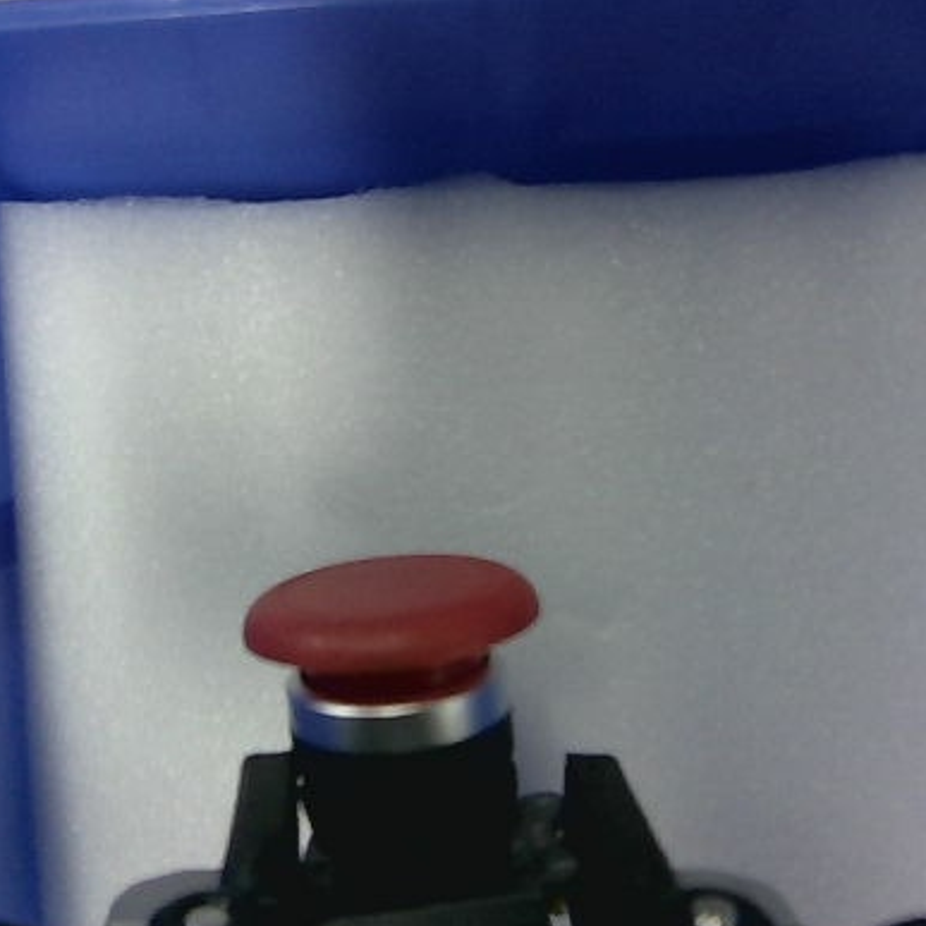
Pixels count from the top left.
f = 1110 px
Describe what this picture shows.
A red mushroom-shaped push button with a silver collar and a black body sits at the gripper's dark fingers, above a pale foam-like surface with blue edges.
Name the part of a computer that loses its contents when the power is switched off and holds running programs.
RAM
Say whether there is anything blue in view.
Yes, there is.
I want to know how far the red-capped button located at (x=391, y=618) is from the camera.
The red-capped button located at (x=391, y=618) sits 150 mm from the camera.
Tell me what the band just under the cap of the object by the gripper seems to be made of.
It seems to be made of shiny, silvery metal.
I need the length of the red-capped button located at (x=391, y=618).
Physically, the red-capped button located at (x=391, y=618) is about 39 mm in length.
